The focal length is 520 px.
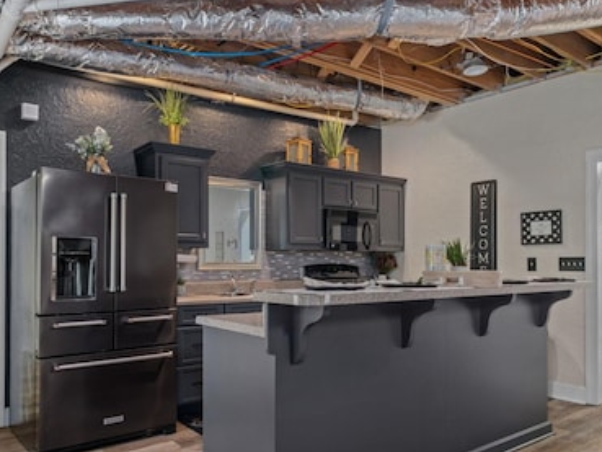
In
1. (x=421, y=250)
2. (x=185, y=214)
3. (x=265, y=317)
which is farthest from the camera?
(x=421, y=250)

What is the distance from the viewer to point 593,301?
4564mm

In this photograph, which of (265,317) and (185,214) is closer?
(265,317)

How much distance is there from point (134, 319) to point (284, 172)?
2.19m

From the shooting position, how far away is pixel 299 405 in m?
2.31

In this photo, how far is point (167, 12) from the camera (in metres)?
3.13

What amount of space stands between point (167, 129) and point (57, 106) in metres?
0.93

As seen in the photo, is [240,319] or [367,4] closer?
[240,319]

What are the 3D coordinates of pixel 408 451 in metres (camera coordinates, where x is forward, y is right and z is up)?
(2.75, 0.56, -1.19)

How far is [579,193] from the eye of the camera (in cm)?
469

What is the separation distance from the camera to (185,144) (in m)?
4.68

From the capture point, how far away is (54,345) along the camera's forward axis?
123 inches

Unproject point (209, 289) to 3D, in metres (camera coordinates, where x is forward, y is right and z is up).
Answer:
(4.71, -0.84, -0.58)

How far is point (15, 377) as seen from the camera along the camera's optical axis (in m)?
3.58

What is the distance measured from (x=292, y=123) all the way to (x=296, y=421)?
380 cm

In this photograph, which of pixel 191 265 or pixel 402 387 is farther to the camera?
pixel 191 265

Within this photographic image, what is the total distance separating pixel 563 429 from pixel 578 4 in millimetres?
2821

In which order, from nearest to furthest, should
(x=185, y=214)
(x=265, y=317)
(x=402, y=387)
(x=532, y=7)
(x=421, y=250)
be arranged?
1. (x=265, y=317)
2. (x=402, y=387)
3. (x=532, y=7)
4. (x=185, y=214)
5. (x=421, y=250)

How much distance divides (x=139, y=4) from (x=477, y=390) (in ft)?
10.1

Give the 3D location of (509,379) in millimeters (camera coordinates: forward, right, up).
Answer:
(3427, 1328, -988)

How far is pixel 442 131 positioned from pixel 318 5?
2.96 meters

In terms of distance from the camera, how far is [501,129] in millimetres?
5281

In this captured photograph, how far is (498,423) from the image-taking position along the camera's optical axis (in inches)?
130
